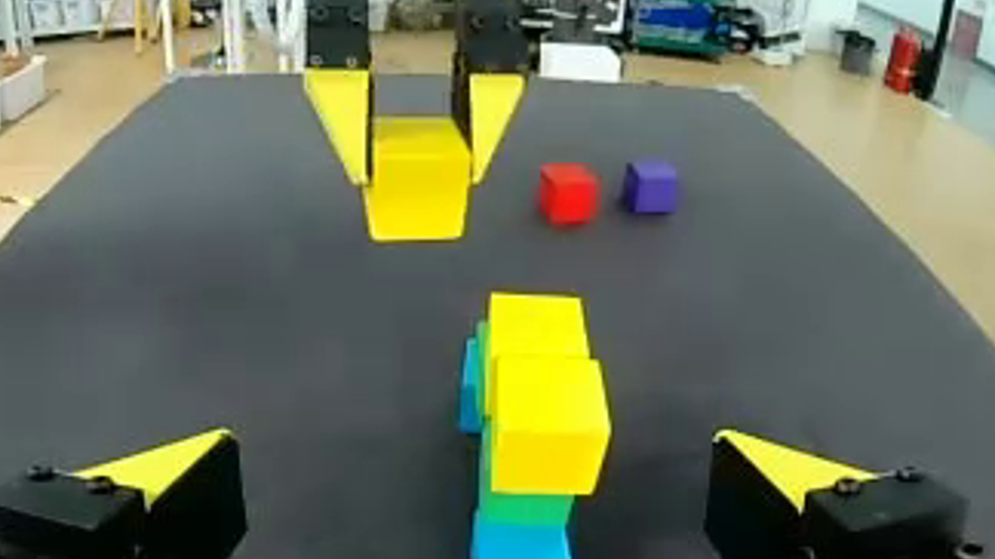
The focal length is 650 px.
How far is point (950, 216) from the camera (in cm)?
223.5
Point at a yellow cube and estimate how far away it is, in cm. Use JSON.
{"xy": [551, 422], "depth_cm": 16.6}
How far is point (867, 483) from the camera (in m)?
0.071
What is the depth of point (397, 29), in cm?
407.5
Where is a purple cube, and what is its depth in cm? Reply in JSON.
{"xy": [652, 176], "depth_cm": 45.1}
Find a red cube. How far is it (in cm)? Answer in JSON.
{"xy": [572, 191], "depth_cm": 43.5}
